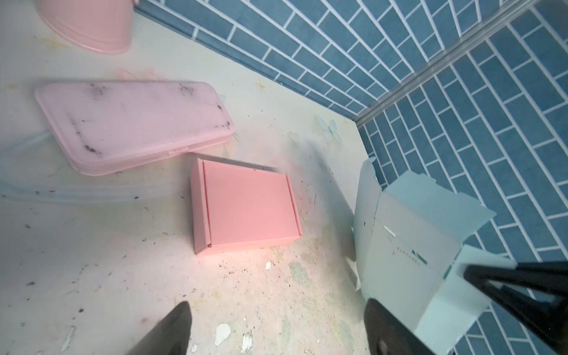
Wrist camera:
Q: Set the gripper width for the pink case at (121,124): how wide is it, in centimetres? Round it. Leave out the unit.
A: 10
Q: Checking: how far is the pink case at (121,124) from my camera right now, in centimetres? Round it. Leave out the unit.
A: 22
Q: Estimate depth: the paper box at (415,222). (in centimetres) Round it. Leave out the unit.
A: 23
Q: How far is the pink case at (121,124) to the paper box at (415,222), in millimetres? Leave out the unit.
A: 346
